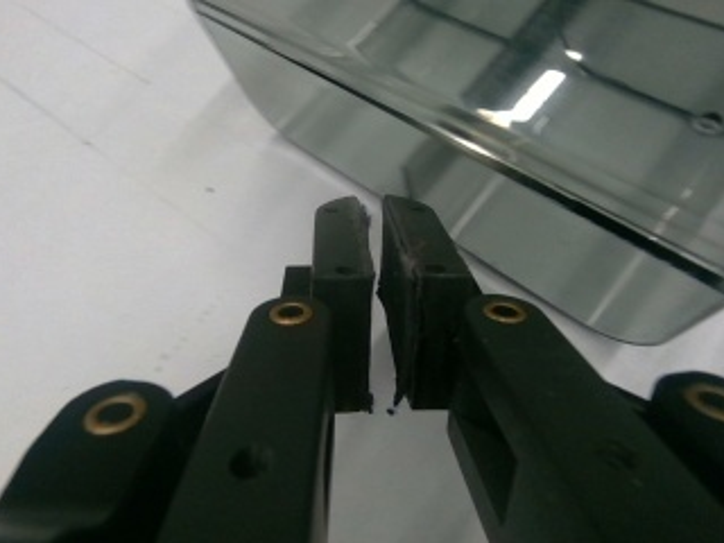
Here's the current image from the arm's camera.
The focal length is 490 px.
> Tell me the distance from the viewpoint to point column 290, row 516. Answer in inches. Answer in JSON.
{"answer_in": 1.7}
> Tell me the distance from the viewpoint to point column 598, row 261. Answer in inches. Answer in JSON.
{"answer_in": 3.3}
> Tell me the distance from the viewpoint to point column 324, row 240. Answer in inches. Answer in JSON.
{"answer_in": 3.6}
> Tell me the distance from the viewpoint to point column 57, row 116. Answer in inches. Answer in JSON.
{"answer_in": 6.8}
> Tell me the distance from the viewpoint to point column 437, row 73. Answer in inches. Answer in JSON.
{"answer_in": 5.7}
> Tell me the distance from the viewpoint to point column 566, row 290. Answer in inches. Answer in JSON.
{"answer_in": 4.0}
